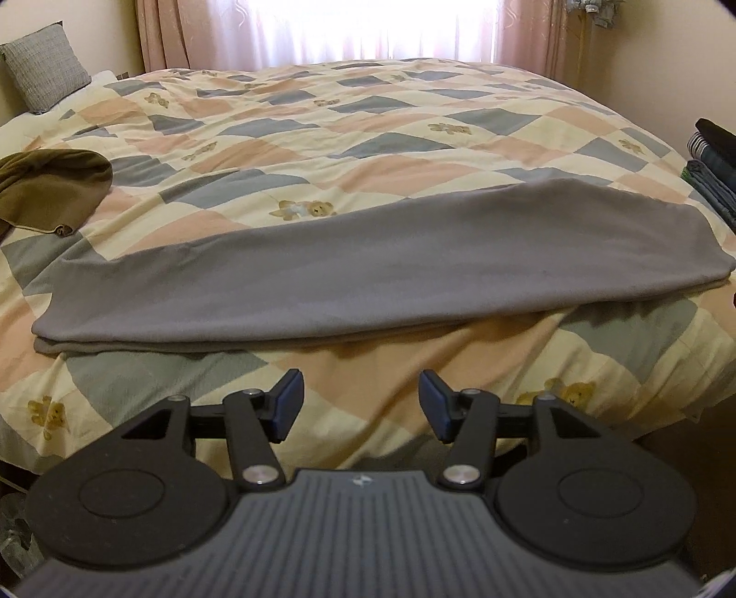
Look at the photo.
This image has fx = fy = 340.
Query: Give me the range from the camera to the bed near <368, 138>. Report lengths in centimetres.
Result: 57.6 cm.
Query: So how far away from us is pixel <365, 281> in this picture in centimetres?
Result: 28.5 cm.
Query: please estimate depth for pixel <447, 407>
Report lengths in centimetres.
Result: 9.4 cm.
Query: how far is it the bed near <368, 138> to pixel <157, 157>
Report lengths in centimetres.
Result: 42.1 cm.
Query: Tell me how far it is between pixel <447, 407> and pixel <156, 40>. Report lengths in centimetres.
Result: 231.8 cm.
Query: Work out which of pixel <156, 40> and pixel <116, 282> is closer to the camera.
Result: Pixel <116, 282>.
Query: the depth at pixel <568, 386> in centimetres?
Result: 23.0 cm.
